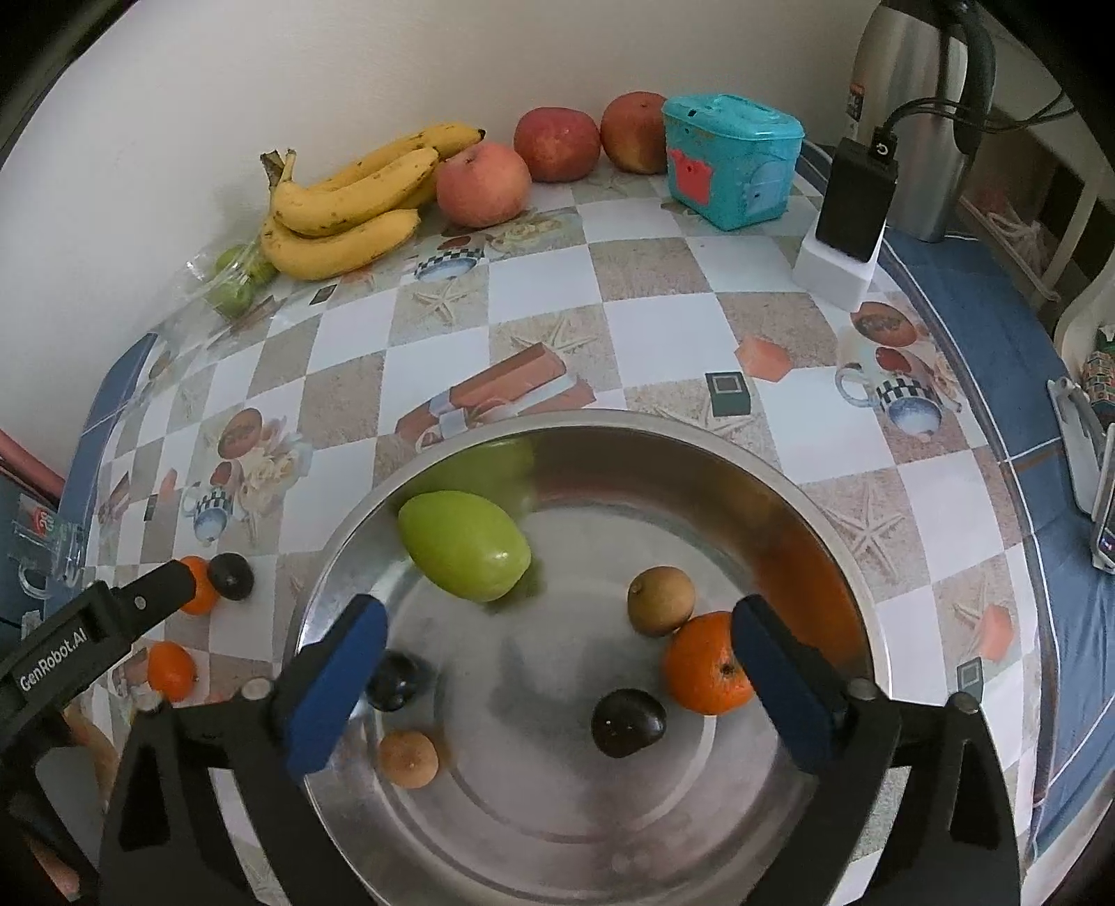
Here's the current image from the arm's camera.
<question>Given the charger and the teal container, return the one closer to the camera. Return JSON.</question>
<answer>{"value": "charger"}</answer>
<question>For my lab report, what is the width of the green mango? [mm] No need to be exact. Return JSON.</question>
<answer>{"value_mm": 53}</answer>
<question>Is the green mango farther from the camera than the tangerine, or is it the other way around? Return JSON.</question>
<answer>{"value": "green mango"}</answer>
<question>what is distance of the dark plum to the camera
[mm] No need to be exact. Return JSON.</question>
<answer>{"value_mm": 129}</answer>
